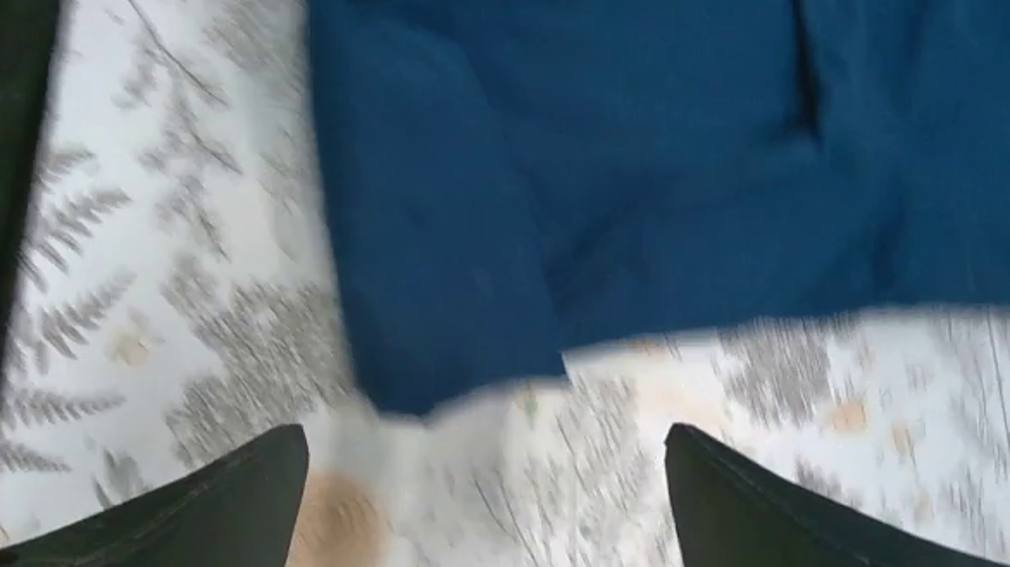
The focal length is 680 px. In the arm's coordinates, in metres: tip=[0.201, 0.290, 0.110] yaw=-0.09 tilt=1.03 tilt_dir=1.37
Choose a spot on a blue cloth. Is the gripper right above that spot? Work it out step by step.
Blue cloth: at (590, 138)
Where the gripper would land: (438, 446)
Error right in the image ≈ 0.058 m
Error up in the image ≈ 0.121 m
Image right, in the arm's axes = (cos(yaw), sin(yaw)) = (cos(-0.09), sin(-0.09)) = (0.996, -0.090)
Image up, in the arm's axes = (-sin(yaw), cos(yaw)) = (0.090, 0.996)
Move = error right × image right + error up × image up = 0.058 × (0.996, -0.090) + 0.121 × (0.090, 0.996) = (0.069, 0.115) m
Target = tip + move = (0.201, 0.290) + (0.069, 0.115) = (0.270, 0.405) m
Length of the move = √(0.069² + 0.115²) = 0.134 m
Lined up (within 0.02 m)? 0.134 ≥ 0.02, so no
